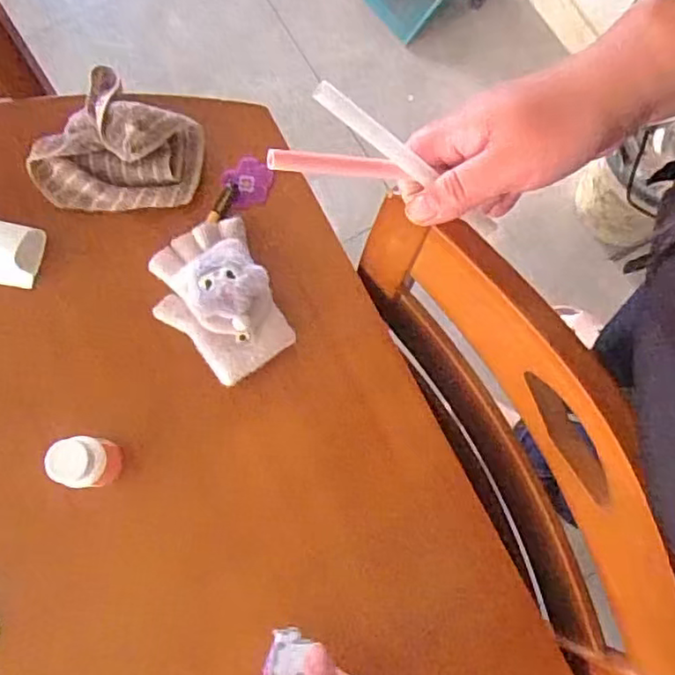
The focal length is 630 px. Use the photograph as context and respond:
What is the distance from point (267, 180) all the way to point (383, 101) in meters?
0.91

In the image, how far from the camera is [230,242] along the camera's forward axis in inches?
19.52

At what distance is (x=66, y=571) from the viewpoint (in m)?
0.48

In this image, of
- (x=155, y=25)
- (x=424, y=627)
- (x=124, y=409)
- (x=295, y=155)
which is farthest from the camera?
(x=155, y=25)

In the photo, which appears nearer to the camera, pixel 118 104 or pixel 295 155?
pixel 295 155

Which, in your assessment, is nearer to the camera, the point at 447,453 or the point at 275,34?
the point at 447,453

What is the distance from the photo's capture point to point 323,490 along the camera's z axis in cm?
49.0

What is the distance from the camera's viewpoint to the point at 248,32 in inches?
52.84

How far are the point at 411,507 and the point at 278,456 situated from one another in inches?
4.37

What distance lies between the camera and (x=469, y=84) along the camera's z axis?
4.434ft

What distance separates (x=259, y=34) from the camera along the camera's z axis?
134.3 centimetres

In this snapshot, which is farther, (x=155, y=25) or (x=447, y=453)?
(x=155, y=25)

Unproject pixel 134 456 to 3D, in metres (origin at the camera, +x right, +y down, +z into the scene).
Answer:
(-0.161, 0.095, 0.499)

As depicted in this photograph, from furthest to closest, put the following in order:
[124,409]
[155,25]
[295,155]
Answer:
[155,25] → [124,409] → [295,155]

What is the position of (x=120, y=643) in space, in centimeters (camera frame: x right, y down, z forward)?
(-16.2, 22.9, 46.9)

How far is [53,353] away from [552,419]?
0.39 m

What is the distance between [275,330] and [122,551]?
208mm

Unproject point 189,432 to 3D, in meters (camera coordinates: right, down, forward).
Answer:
(-0.119, 0.076, 0.503)

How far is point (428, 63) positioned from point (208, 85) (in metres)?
0.48

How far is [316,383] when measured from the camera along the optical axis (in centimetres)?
50.3

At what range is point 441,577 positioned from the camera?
0.47m

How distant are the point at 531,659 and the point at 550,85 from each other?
38.4 cm

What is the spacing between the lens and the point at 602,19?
1.57 meters
